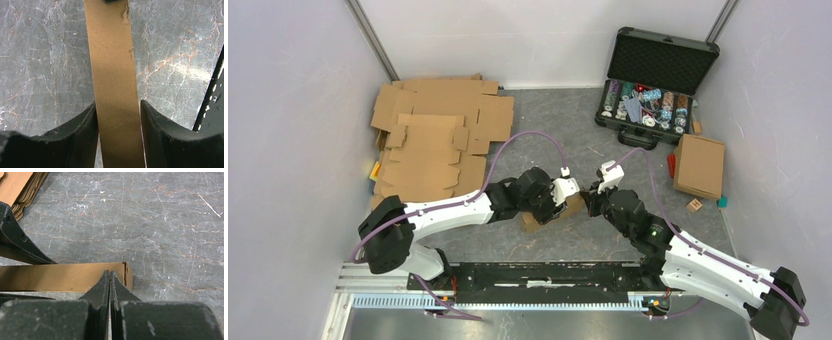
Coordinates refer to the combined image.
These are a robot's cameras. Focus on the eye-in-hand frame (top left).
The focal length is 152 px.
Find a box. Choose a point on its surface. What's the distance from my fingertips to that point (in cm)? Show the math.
Where the fingertips would meet: at (120, 103), depth: about 14.9 cm
Box: at (111, 70), depth: about 10.4 cm
Forward = object depth - fingertip depth = 10.4 - 14.9 = -4.5 cm
Right of the fingertips: about -0.5 cm
Down from the fingertips: about -2.8 cm
Distance = sqrt(forward^2 + right^2 + down^2) = sqrt((-4.5)^2 + (-0.5)^2 + (-2.8)^2) = 5.3 cm
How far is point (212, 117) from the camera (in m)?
0.239
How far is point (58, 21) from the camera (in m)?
0.233
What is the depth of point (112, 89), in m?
0.104
